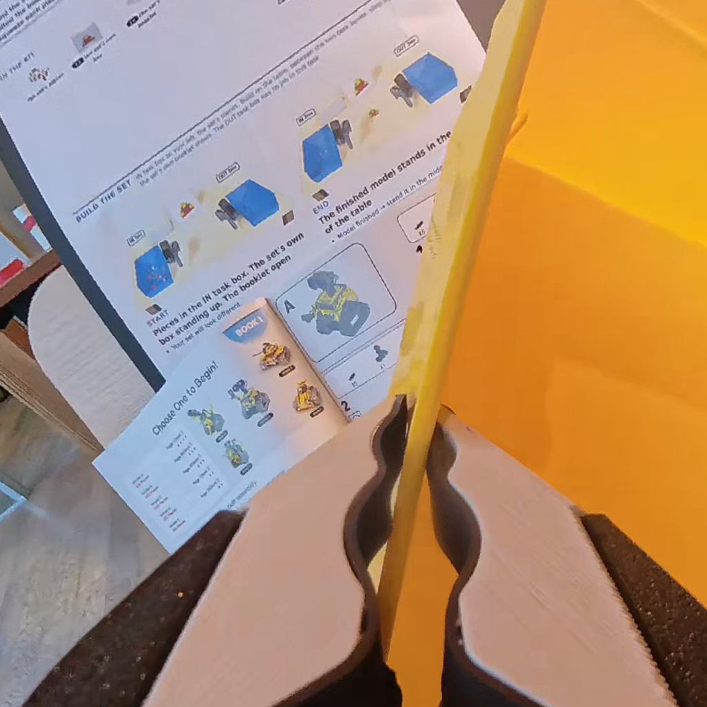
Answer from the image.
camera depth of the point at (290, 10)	400mm.
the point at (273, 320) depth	379mm.
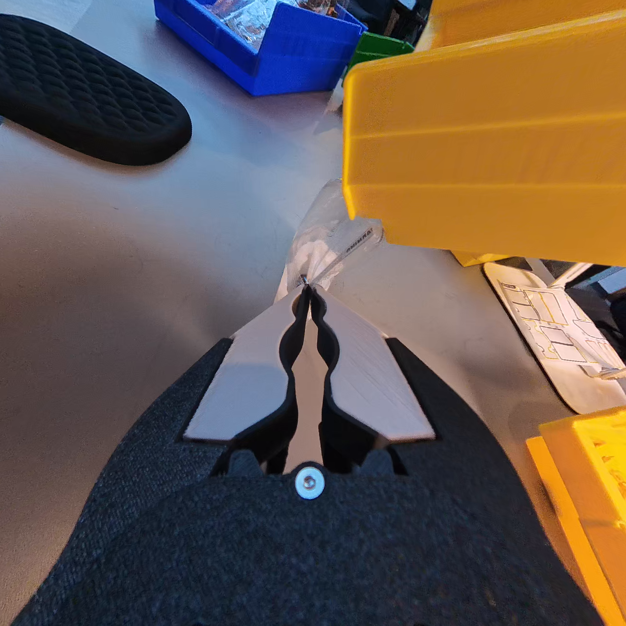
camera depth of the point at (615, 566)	168mm.
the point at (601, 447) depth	270mm.
